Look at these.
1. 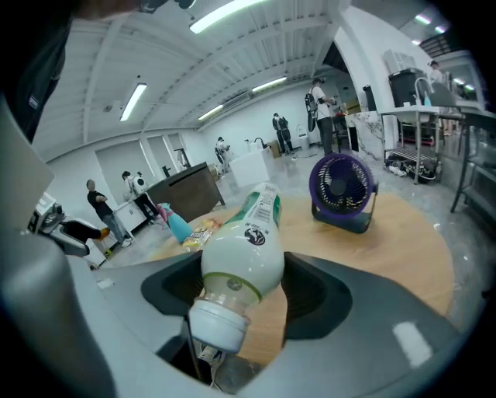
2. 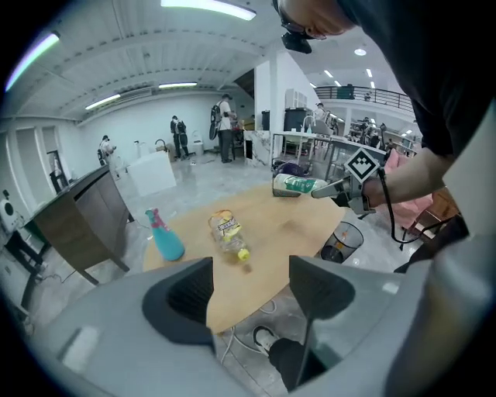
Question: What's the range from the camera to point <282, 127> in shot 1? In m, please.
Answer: approximately 3.52 m

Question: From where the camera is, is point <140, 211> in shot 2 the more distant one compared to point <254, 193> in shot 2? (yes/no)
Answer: yes

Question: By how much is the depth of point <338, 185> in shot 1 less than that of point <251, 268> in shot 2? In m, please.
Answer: 0.09 m

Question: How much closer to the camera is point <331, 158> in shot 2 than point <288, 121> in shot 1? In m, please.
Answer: 2.79 m

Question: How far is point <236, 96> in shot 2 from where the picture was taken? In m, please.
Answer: approximately 4.26 m

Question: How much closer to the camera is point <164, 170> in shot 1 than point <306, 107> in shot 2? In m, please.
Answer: 0.46 m

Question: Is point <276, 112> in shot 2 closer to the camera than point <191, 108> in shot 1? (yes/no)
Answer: yes

